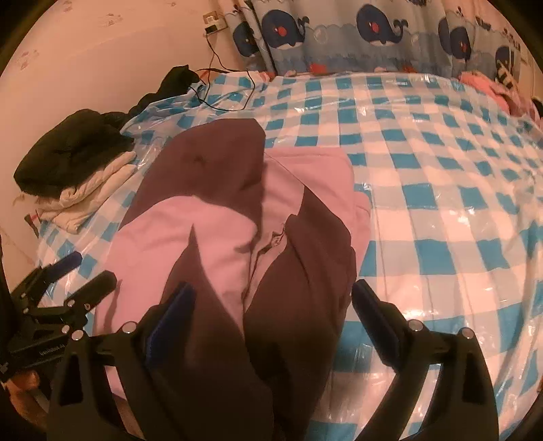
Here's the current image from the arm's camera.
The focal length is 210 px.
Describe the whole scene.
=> A large piece of crumpled dark brown and dusty pink fabric is in front of the gripper. A black cloth lies on top of folded beige fabric on the left, and a dark cable is near the back. Further back there is fabric with a bold pattern of dark blue and red shapes.
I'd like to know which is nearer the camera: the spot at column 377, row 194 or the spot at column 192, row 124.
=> The spot at column 377, row 194
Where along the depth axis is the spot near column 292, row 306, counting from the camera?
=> About 12.3 cm
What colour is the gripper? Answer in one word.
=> Black
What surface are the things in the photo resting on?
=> They are on a surface covered with a blue and white checked cloth, which looks like a bed.
